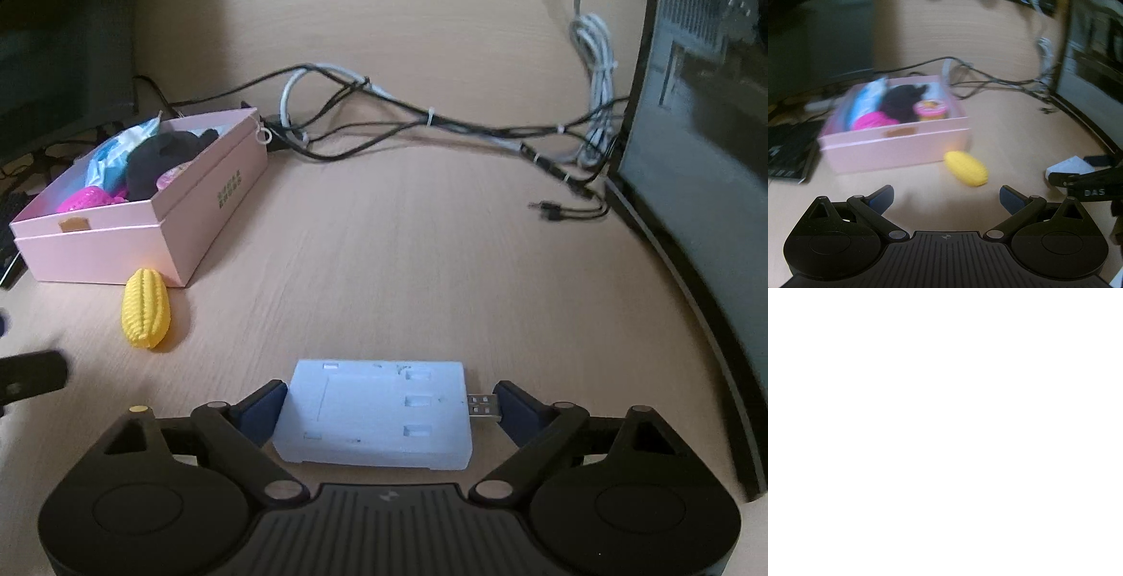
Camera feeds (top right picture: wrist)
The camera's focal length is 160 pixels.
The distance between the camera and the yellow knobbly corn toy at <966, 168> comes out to 19.0 centimetres.
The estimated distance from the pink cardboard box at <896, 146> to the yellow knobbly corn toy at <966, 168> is 8.9 centimetres.
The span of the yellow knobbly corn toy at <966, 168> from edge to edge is 3.4 centimetres.
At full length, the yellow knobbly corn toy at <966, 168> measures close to 6.6 centimetres.
